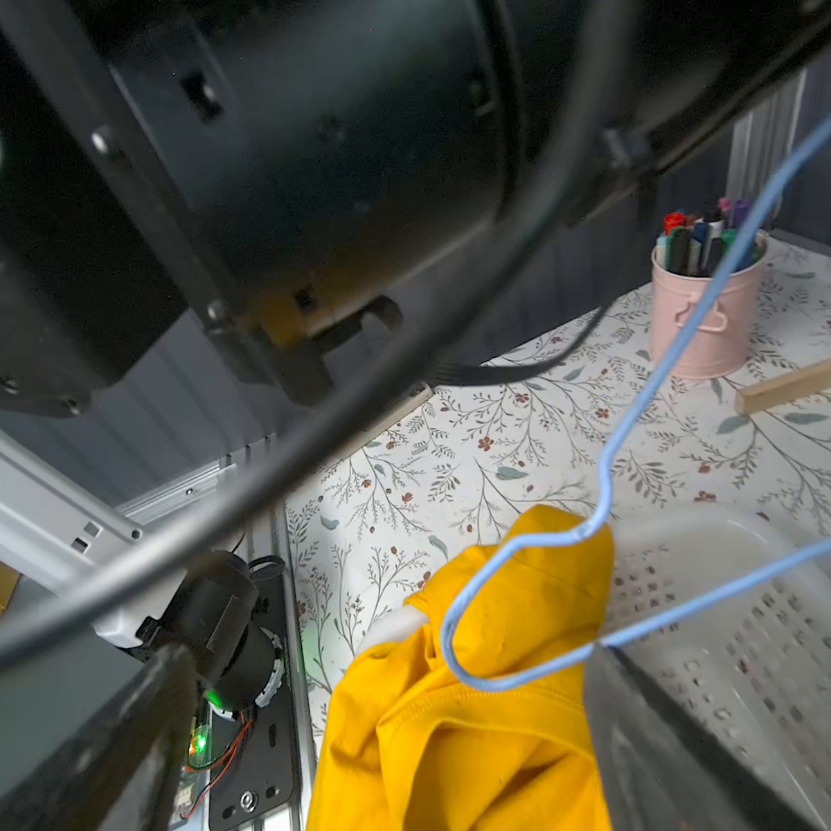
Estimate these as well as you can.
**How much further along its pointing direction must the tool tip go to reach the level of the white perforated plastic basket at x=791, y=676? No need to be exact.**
roughly 4 in

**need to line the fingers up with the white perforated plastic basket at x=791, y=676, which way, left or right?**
right

